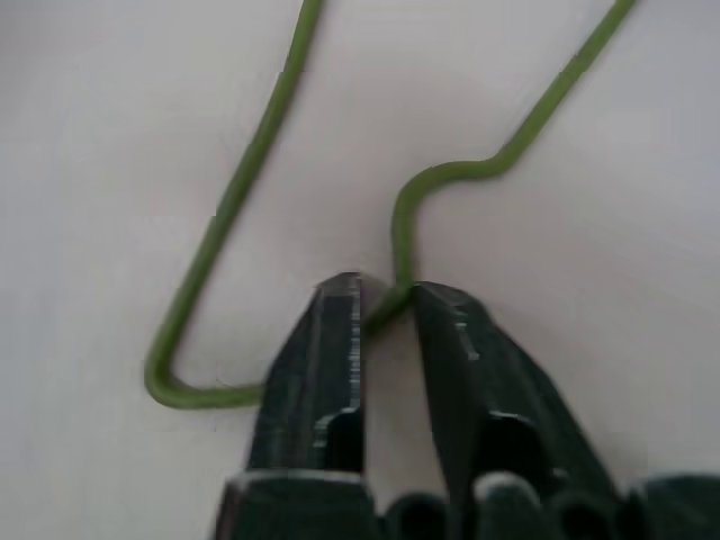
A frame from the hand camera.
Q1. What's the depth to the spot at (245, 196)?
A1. 11.2 centimetres

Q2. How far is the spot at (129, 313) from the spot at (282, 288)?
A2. 3.7 centimetres

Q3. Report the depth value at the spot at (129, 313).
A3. 10.5 centimetres

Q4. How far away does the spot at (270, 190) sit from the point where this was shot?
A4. 11.3 centimetres

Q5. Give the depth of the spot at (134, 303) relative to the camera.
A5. 10.5 centimetres

